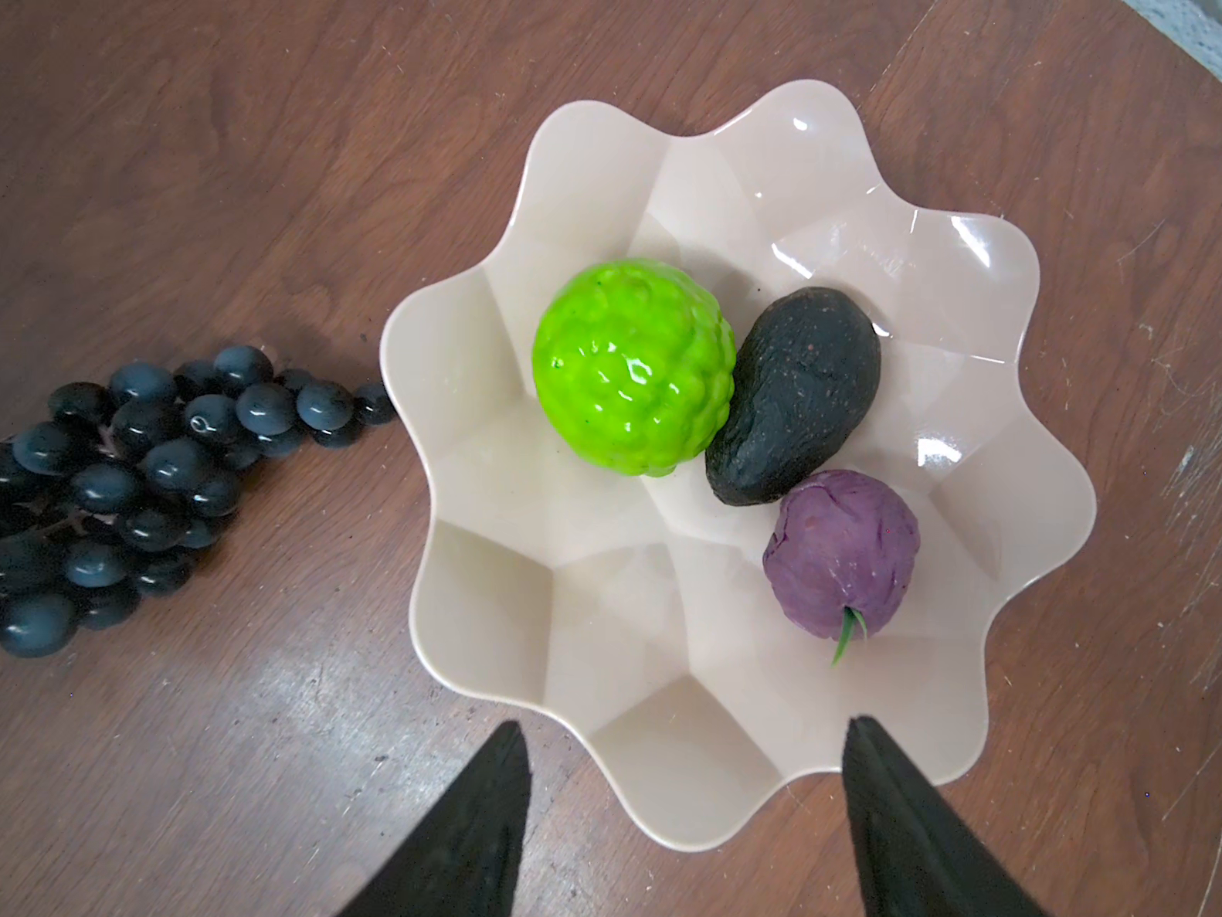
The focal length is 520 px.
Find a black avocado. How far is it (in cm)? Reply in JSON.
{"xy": [806, 375], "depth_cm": 19.5}
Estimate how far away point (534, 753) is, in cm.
22.6
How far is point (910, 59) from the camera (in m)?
0.287
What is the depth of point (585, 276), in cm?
18.1
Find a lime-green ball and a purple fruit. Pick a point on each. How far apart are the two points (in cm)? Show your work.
Lime-green ball: at (632, 352), depth ≈ 16.9 cm
Purple fruit: at (843, 545), depth ≈ 17.8 cm
Gap in the image plane ≈ 9.3 cm
Depth gap = 17.8 - 16.9 = 0.9 cm
Total distance = √(gap in the image plane² + depth gap²) = √(9.3² + 0.9²) = 9.3 cm
